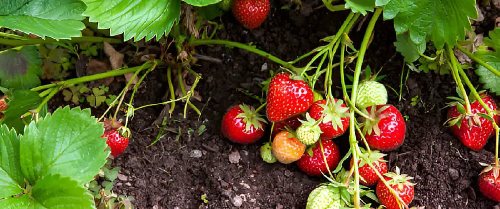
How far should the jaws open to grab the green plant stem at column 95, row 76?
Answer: Roughly 0.4 cm
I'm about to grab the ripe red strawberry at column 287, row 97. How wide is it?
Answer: Roughly 3.3 cm
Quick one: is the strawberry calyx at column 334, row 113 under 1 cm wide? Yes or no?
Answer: No
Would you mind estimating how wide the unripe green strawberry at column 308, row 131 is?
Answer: Roughly 1.8 cm
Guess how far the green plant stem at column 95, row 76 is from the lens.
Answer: Roughly 44.8 cm
